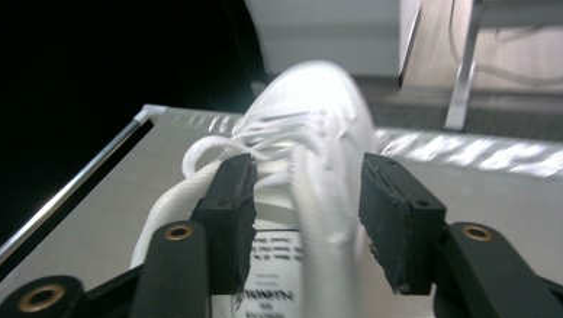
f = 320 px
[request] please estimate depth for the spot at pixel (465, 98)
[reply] About 1.40 meters from the camera.
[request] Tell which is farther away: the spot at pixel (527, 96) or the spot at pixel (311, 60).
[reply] The spot at pixel (311, 60) is further away.
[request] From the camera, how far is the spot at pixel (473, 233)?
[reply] The depth is 0.07 meters.
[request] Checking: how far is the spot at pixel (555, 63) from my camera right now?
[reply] 1.46 meters from the camera.
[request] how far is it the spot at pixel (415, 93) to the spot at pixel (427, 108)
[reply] It comes to 0.13 meters.
